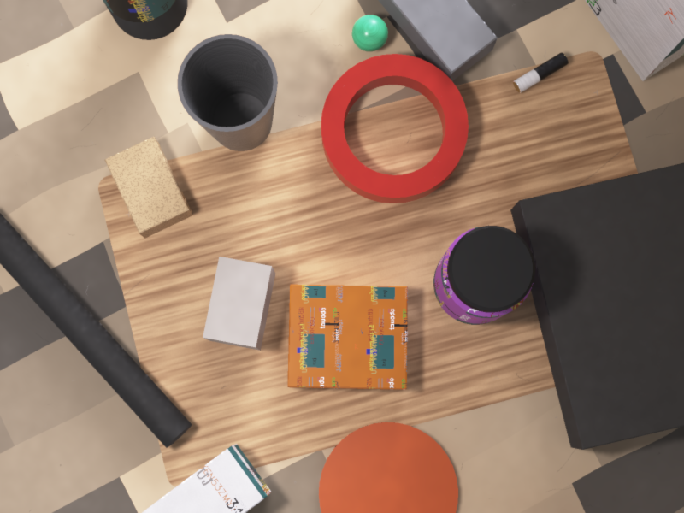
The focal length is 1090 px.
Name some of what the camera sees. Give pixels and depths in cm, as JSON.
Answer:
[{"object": "battery", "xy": [540, 72], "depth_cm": 82.8}, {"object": "block", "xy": [239, 303], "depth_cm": 77.1}]

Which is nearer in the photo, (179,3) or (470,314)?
(470,314)

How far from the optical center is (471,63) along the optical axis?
0.830 metres

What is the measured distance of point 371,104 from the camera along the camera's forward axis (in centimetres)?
83.7

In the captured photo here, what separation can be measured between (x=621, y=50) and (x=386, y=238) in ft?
0.768

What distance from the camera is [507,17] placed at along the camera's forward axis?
846mm

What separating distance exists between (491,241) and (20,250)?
0.343 m

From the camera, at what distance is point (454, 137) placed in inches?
31.81

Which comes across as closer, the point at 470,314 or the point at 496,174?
the point at 470,314

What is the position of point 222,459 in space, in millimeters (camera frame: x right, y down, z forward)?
(-84, 142, 761)

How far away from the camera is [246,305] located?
0.770 m

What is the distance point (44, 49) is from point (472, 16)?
0.330m

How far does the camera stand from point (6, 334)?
81.3cm

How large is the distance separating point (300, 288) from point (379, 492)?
0.522 ft

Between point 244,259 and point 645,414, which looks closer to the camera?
point 645,414

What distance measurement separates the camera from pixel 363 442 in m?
0.798

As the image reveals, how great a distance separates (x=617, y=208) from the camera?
2.568ft

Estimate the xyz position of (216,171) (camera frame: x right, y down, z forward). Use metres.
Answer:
(-0.096, -0.065, 0.829)
